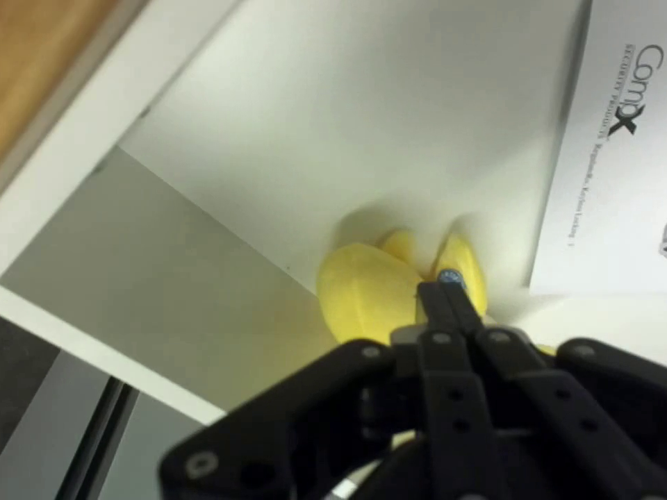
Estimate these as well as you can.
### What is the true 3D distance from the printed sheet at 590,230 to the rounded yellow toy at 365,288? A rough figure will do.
113mm

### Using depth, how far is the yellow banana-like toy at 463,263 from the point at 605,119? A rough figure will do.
87mm

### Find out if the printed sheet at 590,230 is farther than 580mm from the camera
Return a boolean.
false

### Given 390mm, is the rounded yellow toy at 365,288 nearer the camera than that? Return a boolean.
true

